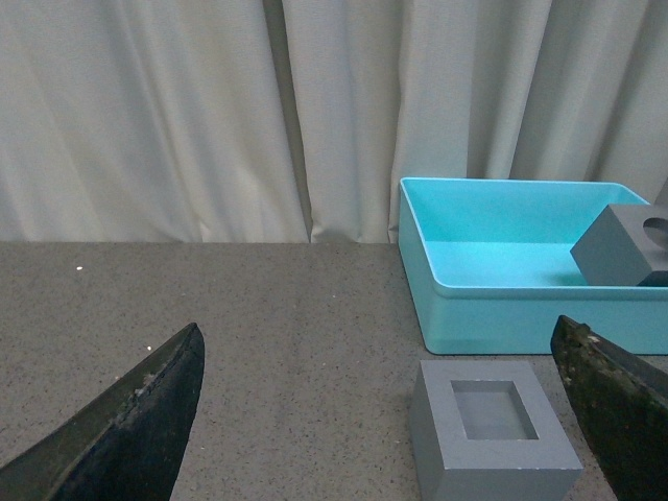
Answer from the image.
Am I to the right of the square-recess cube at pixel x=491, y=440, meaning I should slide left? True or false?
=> false
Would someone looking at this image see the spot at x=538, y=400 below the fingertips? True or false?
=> True.
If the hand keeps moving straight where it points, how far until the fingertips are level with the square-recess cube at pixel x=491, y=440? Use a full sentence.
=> The axial distance from the jaws to the square-recess cube at pixel x=491, y=440 is 0.099 meters.
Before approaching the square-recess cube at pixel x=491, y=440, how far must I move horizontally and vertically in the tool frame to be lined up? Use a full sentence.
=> To line the gripper up with the square-recess cube at pixel x=491, y=440 in its own frame, it should move 0.095 meters right and 0.179 meters down.
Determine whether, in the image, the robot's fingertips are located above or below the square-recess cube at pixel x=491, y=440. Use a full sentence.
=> The robot's fingertips appear above the square-recess cube at pixel x=491, y=440 in the image.
